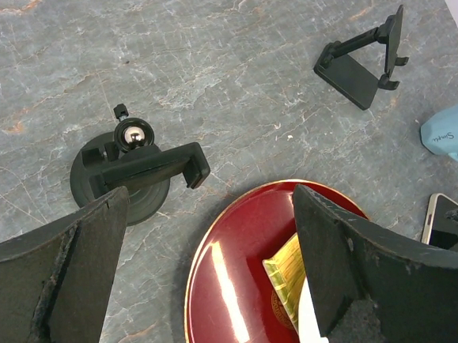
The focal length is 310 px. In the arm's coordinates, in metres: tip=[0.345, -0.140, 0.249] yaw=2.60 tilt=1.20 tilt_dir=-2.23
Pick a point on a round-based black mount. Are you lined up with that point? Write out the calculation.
Round-based black mount: pixel (126, 169)
Where the gripper would land if it went straight down: (155, 228)
Gap right in the image ≈ -0.039 m
Gap up in the image ≈ 0.021 m
Image right, in the arm's axes = (cos(yaw), sin(yaw)) = (cos(2.60), sin(2.60)) = (-0.857, 0.516)
Image up, in the arm's axes = (-sin(yaw), cos(yaw)) = (-0.516, -0.857)
Move = gap right · image right + gap up · image up = -0.039 · (-0.857, 0.516) + 0.021 · (-0.516, -0.857) = (0.023, -0.038) m
Goal = tip + move = (0.345, -0.140) + (0.023, -0.038) = (0.368, -0.178) m
Length of the move = √(0.023² + (-0.038)²) = 0.044 m
Lined up (within 0.02 m)? 0.044 ≥ 0.02, so no
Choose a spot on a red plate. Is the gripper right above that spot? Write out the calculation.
Red plate: pixel (250, 224)
Where the gripper would land if it went straight down: (155, 228)
Gap right in the image ≈ 0.120 m
Gap up in the image ≈ 0.007 m
Image right, in the arm's axes = (cos(yaw), sin(yaw)) = (cos(2.60), sin(2.60)) = (-0.857, 0.516)
Image up, in the arm's axes = (-sin(yaw), cos(yaw)) = (-0.516, -0.857)
Move = gap right · image right + gap up · image up = 0.120 · (-0.857, 0.516) + 0.007 · (-0.516, -0.857) = (-0.106, 0.056) m
Goal = tip + move = (0.345, -0.140) + (-0.106, 0.056) = (0.239, -0.084) m
Length of the move = √((-0.106)² + 0.056²) = 0.120 m
Lined up (within 0.02 m)? 0.120 ≥ 0.02, so no
